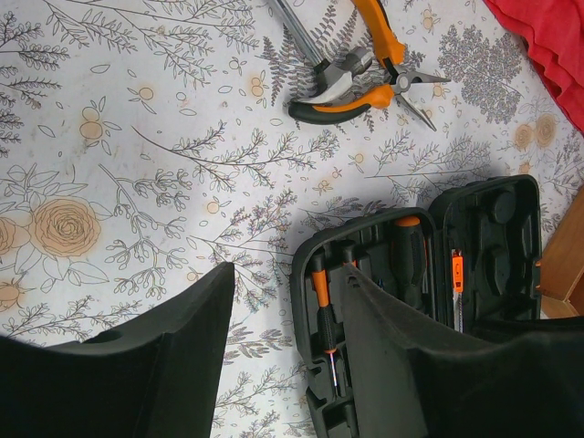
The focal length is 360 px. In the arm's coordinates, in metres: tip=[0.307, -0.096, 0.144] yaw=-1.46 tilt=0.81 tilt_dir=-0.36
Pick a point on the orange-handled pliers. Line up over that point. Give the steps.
Orange-handled pliers: at (390, 50)
Where the gripper would land: (211, 220)
Offset right in the picture ≈ 0.144 m
Offset up in the picture ≈ 0.133 m
Picture right, in the arm's axes = (cos(yaw), sin(yaw)) = (cos(-1.46), sin(-1.46)) = (0.111, -0.994)
Picture up, in the arm's axes = (-sin(yaw), cos(yaw)) = (0.994, 0.111)
Move = offset right * picture right + offset up * picture up = 0.144 * (0.111, -0.994) + 0.133 * (0.994, 0.111) = (0.148, -0.128) m
Target = tip + move = (0.307, -0.096) + (0.148, -0.128) = (0.455, -0.224) m
Distance to move = sqrt(0.148^2 + (-0.128)^2) = 0.196 m
Lined up already (within 0.02 m)? 0.196 >= 0.02, so no
